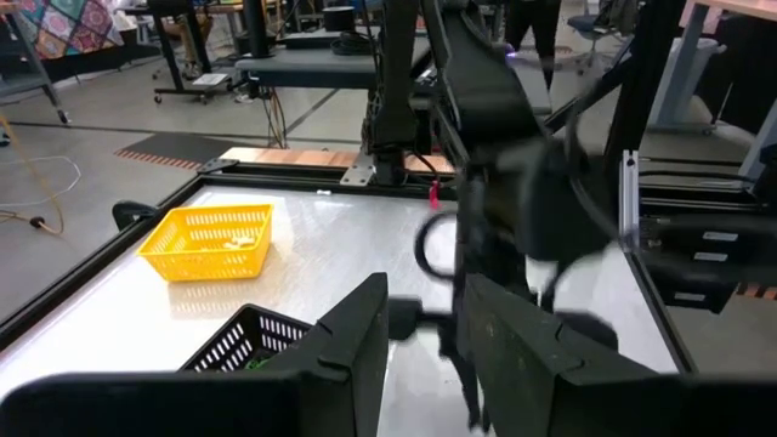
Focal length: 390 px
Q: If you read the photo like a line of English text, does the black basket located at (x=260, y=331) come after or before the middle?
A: before
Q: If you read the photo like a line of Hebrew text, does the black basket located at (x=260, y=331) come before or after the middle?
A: after
